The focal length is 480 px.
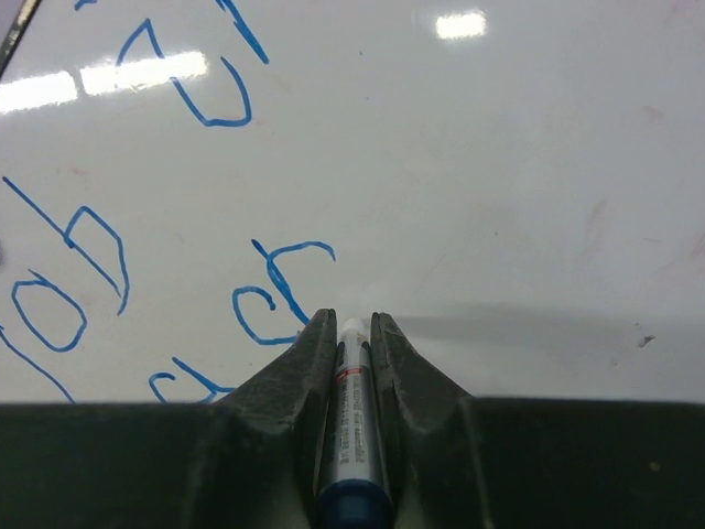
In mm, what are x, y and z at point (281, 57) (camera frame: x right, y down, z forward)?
(-25, -74, 170)

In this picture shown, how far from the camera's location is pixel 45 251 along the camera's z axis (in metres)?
0.22

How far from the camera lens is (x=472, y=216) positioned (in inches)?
6.57

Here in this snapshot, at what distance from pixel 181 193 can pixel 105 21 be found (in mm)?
71

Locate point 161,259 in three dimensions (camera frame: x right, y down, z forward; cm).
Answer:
(-8.0, -0.2, 20.2)

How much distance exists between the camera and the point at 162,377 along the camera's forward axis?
8.55 inches

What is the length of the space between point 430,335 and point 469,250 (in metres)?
0.04

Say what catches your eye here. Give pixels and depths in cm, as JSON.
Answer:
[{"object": "board", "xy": [561, 164], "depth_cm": 15.6}, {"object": "blue marker", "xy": [350, 420], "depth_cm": 8.9}, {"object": "letters", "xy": [281, 280], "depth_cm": 19.1}]

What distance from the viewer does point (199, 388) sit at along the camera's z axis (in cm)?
21.3

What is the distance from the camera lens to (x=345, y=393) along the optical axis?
100 millimetres

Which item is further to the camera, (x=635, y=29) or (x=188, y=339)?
(x=188, y=339)

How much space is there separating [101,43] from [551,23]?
16.5cm

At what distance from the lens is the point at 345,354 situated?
12.3 cm

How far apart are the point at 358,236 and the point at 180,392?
0.367 feet

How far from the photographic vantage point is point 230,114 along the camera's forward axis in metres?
0.18

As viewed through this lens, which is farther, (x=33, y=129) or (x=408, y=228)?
(x=33, y=129)

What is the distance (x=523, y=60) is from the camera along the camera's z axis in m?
0.15

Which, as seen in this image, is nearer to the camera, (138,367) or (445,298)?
(445,298)
